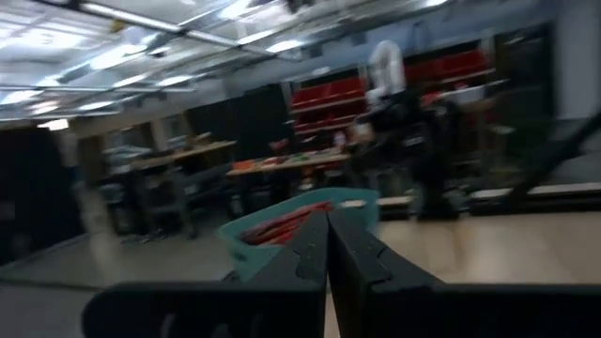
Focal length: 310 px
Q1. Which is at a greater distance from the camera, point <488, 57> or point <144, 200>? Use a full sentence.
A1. Comparing point <144, 200> and point <488, 57>, the more distant object is point <144, 200>.

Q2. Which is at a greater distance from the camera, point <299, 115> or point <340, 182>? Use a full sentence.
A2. Comparing point <340, 182> and point <299, 115>, the more distant object is point <299, 115>.

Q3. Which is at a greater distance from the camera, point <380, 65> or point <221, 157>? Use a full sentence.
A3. Comparing point <221, 157> and point <380, 65>, the more distant object is point <221, 157>.

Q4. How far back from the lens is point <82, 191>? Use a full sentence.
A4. The camera is separated from point <82, 191> by 4.34 m.

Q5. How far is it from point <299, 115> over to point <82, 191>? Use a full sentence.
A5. distance from point <299, 115> to point <82, 191> is roughly 3.33 m

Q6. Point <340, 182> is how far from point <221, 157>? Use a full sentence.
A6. Going straight from point <221, 157> to point <340, 182> covers 1.91 m.

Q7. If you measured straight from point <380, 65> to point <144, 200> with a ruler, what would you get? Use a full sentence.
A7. As the crow flies, point <380, 65> to point <144, 200> is 3.01 m.

